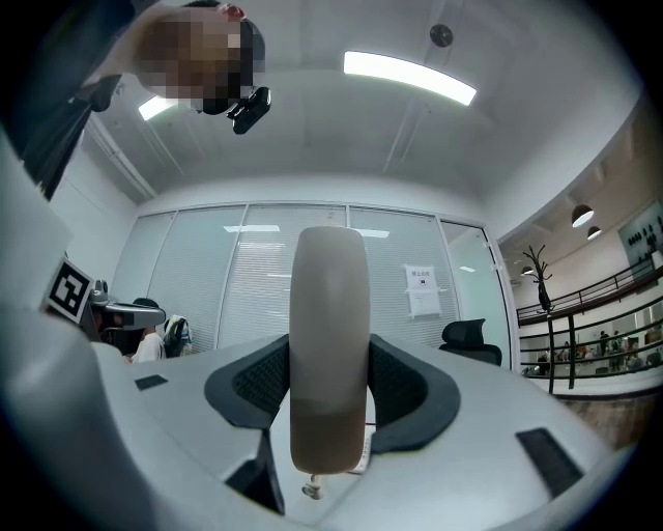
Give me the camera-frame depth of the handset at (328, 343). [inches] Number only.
3.1
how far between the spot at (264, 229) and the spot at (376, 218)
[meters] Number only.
1.120
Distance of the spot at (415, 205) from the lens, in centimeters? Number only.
165.3
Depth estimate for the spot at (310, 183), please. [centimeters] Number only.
168.1
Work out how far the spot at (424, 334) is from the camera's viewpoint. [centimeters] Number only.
114.2
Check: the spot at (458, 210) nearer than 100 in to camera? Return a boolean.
True
